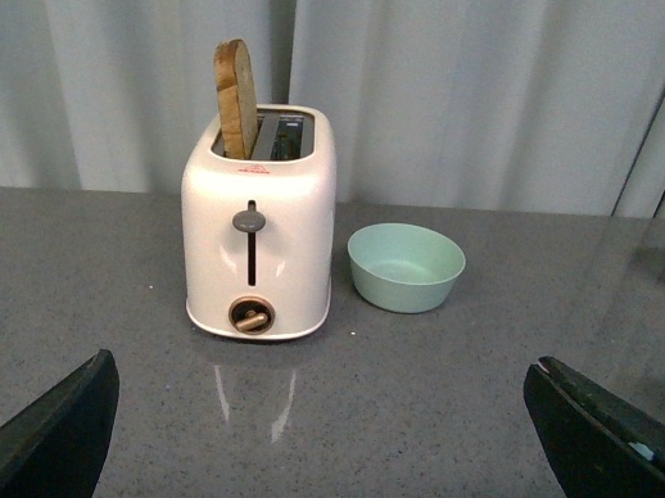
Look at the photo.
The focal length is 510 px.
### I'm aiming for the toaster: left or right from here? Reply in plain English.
I'm going with left.

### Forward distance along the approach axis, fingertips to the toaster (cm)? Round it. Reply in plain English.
Around 26cm to go.

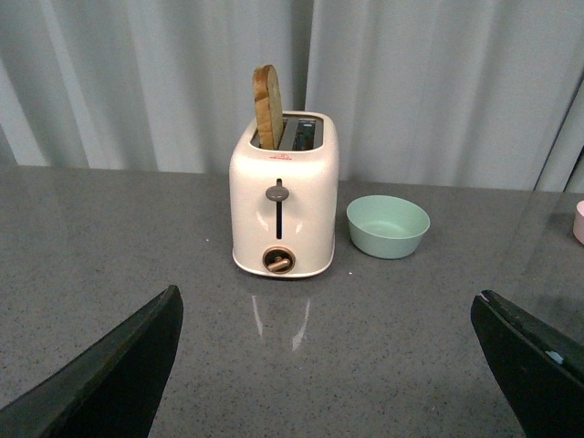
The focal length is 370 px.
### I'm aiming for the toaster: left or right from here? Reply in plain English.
I'm going with left.

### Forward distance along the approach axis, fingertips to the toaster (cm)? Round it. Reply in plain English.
Around 27cm to go.

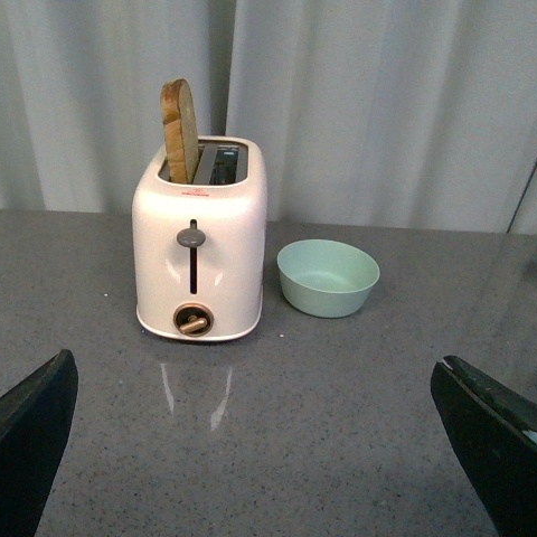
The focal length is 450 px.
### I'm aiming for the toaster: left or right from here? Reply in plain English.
I'm going with left.

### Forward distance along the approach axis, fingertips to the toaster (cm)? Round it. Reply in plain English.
Around 27cm to go.

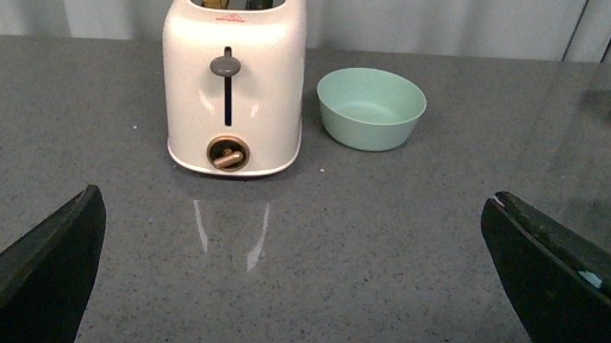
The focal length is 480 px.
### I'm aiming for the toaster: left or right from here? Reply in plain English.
I'm going with left.

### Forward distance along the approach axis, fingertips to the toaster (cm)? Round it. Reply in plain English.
Around 27cm to go.

